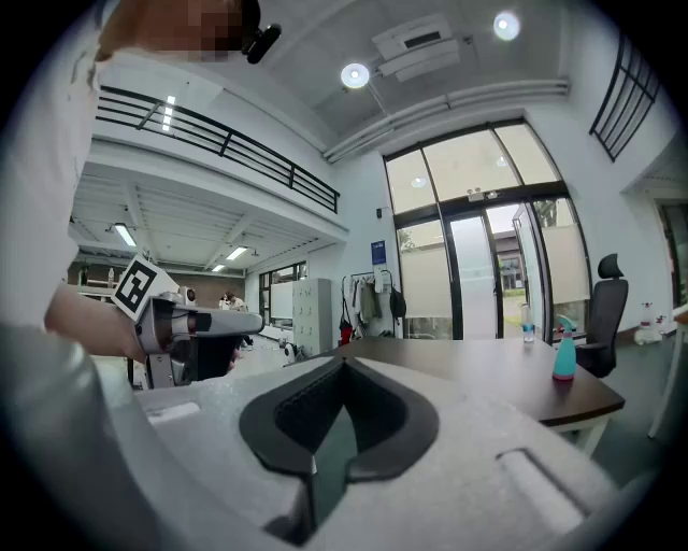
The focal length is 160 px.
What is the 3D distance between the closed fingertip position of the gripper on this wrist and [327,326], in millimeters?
3512

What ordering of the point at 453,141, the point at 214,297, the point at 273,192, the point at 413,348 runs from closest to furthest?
the point at 413,348 → the point at 273,192 → the point at 453,141 → the point at 214,297

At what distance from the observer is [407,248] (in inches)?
118.96

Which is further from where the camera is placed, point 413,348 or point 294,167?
point 294,167

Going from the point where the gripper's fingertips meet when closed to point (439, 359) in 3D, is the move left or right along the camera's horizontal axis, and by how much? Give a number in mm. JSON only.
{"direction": "right", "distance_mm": 445}

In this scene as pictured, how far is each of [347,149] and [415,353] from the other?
14.362 ft

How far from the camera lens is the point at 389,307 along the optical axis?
2823mm

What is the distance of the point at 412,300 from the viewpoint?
2907 mm

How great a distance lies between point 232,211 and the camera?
2324 millimetres

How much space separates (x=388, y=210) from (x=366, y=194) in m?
0.700

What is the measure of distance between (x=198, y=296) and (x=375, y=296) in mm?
6178

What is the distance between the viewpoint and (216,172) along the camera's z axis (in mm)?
1452

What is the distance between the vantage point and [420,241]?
2881 mm

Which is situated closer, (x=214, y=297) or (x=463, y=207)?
(x=463, y=207)

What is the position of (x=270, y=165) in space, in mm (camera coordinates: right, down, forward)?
(-1305, -1935, 2320)

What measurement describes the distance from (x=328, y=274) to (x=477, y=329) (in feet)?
10.355

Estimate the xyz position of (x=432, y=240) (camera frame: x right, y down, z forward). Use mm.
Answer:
(1579, -690, 2754)

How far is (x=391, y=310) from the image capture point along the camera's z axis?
97.91 inches

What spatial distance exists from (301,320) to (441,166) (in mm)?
4432

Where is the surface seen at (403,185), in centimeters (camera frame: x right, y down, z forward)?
(121.9, -197.7, 311.2)

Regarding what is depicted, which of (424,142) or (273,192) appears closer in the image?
(273,192)

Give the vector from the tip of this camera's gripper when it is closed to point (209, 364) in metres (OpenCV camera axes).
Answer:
(-0.171, 0.058, 0.052)

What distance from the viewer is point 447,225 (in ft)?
8.464

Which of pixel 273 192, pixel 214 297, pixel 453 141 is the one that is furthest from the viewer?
pixel 214 297

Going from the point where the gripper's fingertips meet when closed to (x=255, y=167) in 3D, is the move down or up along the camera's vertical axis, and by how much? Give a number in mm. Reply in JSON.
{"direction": "up", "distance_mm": 1803}

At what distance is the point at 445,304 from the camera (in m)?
2.545

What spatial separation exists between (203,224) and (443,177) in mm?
4766
